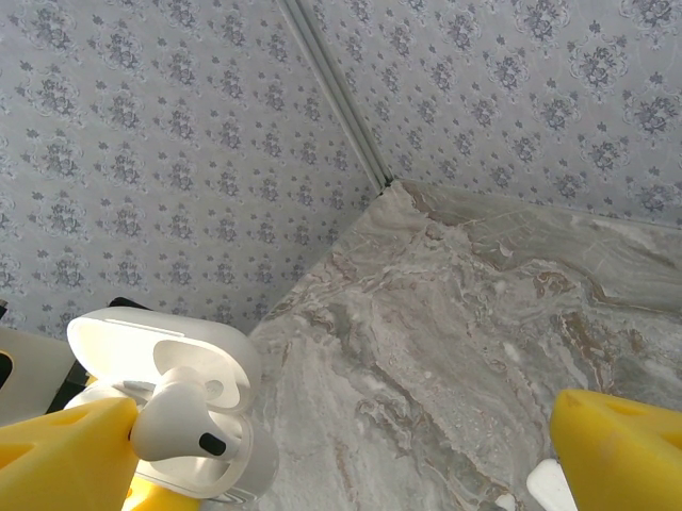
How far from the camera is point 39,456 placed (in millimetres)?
66

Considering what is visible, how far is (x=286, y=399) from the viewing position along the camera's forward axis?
654 mm

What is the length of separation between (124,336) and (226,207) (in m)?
0.699

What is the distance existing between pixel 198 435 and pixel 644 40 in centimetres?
55.5

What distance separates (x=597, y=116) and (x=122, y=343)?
1.971 feet

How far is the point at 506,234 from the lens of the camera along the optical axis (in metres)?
0.677

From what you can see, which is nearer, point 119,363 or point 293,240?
point 119,363

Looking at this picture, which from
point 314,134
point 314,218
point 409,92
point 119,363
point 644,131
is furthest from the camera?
point 314,218

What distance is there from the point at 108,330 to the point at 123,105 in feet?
2.104

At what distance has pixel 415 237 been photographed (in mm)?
773

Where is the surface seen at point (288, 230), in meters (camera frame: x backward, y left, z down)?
(-0.874, 0.115, -0.051)

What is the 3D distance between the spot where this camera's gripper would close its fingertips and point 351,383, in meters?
0.547

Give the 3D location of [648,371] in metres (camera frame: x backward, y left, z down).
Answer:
(-0.451, -0.334, 0.127)

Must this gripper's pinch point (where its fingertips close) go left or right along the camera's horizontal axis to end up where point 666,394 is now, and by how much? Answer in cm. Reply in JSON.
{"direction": "right", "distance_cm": 33.5}

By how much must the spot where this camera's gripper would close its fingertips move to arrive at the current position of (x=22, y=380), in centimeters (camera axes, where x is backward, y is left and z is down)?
(-6.3, 12.3, 1.2)

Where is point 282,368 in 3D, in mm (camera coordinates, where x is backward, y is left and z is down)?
(-701, 101, 192)

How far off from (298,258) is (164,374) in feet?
2.655

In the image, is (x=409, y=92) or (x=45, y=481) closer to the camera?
(x=45, y=481)

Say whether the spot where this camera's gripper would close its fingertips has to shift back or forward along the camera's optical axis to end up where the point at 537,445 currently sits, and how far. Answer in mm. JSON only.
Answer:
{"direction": "forward", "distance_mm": 358}

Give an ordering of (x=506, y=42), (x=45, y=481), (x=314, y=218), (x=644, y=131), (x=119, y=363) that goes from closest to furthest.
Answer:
(x=45, y=481), (x=119, y=363), (x=644, y=131), (x=506, y=42), (x=314, y=218)

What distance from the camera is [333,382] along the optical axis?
25.01 inches

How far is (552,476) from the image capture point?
0.408m

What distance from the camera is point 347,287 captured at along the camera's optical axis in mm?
765

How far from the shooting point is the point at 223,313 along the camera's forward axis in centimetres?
83.0

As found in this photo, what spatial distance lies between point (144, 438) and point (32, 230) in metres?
0.660

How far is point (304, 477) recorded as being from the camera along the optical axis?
0.551 m

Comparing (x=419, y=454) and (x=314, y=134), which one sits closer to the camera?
(x=419, y=454)
